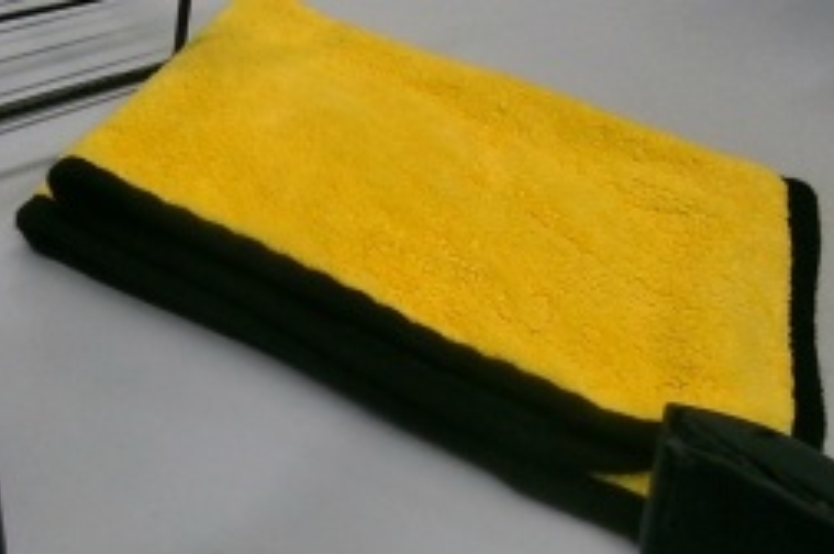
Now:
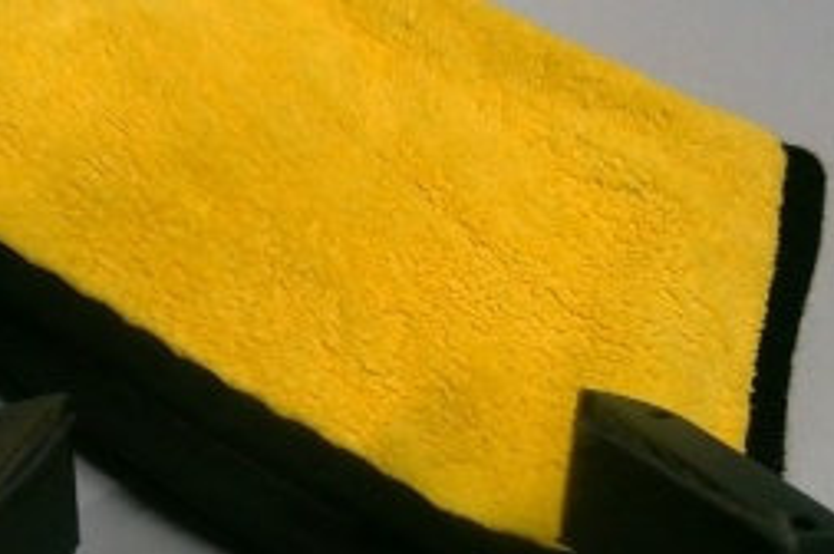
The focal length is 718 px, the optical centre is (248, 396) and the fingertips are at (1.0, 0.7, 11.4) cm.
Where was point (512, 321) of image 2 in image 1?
[618, 299]
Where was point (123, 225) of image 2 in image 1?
[353, 246]
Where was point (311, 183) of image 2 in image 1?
[465, 215]
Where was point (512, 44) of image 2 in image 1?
[577, 119]
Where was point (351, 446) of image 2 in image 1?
[536, 373]
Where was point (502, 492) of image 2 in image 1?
[637, 402]
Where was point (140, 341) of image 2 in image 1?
[386, 314]
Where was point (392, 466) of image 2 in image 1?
[565, 385]
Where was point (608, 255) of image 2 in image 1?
[673, 255]
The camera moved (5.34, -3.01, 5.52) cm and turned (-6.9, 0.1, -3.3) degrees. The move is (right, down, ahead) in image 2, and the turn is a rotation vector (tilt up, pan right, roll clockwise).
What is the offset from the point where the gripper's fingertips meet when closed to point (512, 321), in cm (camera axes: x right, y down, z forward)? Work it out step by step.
In image 1: (618, 299)
Lens distortion: small
Without the rotation = (618, 299) rotated by (6.9, -0.1, 3.3) degrees = (632, 231)
Disparity in x = 632 − 512 = 120 px
Pixels from centre = 632 − 248 = 384 px
Depth = (focal length × move right − pixels from centre × move ahead) ÷ disparity = (718 × 5.34 − 384 × 5.52) ÷ 120 = (3834.12 − 2119.68) ÷ 120 = 1714.44 ÷ 120 = 14.3 cm
Right of the camera = (x − centre x) × depth ÷ focal length = (512 − 248) × 14.3 ÷ 718 = 5.3 cm
Down from the camera = (y − centre y) × depth ÷ focal length = (321 − 396) × 14.3 ÷ 718 = -1.5 cm
Offset = (right, down, depth) − fingertips = (5.3, -1.5, 14.3) − (1.0, 0.7, 11.4) = (4.3, -2.2, 2.9) cm
Between the fingers? no
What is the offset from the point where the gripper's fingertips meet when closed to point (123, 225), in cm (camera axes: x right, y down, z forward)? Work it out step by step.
In image 1: (353, 246)
Lens distortion: small
Without the rotation = (353, 246) rotated by (6.9, -0.1, 3.3) degrees = (366, 160)
Disparity in x = 366 − 123 = 243 px
Pixels from centre = 366 − 248 = 118 px
Depth = (focal length × move right − pixels from centre × move ahead) ÷ disparity = (718 × 5.34 − 118 × 5.52) ÷ 243 = (3834.12 − 651.36) ÷ 243 = 3182.76 ÷ 243 = 13.1 cm
Right of the camera = (x − centre x) × depth ÷ focal length = (123 − 248) × 13.1 ÷ 718 = -2.3 cm
Down from the camera = (y − centre y) × depth ÷ focal length = (225 − 396) × 13.1 ÷ 718 = -3.1 cm
Offset = (right, down, depth) − fingertips = (-2.3, -3.1, 13.1) − (1.0, 0.7, 11.4) = (-3.3, -3.8, 1.7) cm
Between the fingers? no
